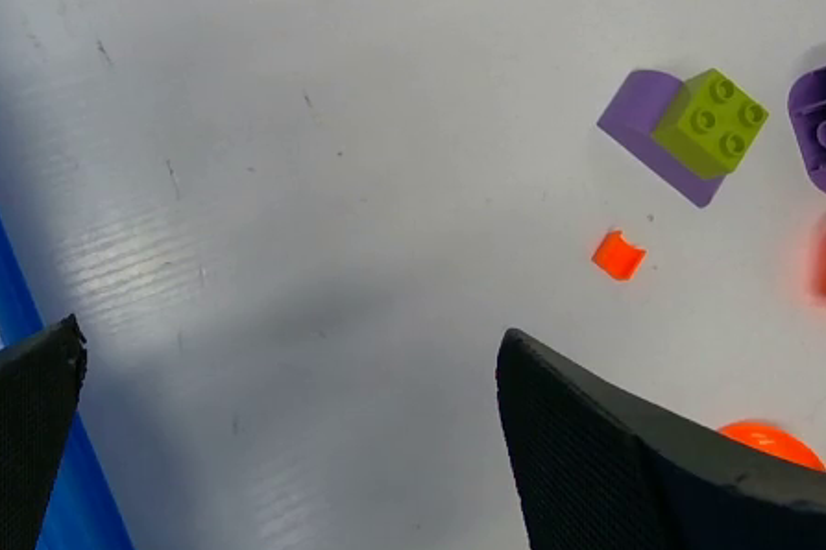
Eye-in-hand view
Q1. Seen through the front of a slide of this image, which side holds the small olive-green square brick at <712, 120>, right or left?
A1. right

Q2. If you had to point to where the orange disc at <778, 438> isn't, would you point right or left of centre?
A2. left

